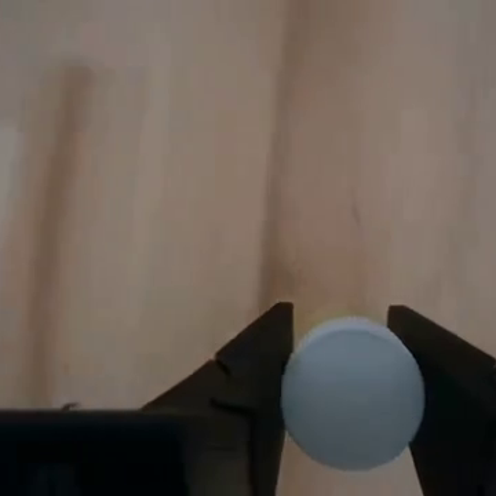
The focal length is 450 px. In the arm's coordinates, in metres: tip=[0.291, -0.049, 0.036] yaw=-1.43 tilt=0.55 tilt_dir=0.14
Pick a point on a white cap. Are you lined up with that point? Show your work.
White cap: at (292, 379)
Where the gripper would land: (347, 329)
Gap right in the picture ≈ -0.012 m
Gap up in the picture ≈ -0.009 m
Picture right, in the arm's axes = (cos(yaw), sin(yaw)) = (cos(-1.43), sin(-1.43)) = (0.140, -0.990)
Picture up, in the arm's axes = (-sin(yaw), cos(yaw)) = (0.990, 0.140)
Move = gap right · picture right + gap up · picture up = -0.012 · (0.140, -0.990) + (-0.009) · (0.990, 0.140) = (-0.011, 0.011) m
New position = tip + move = (0.291, -0.049) + (-0.011, 0.011) = (0.280, -0.038) m
Distance to move = √((-0.011)² + 0.011²) = 0.016 m
Lined up (within 0.02 m)? 0.016 < 0.02, so yes
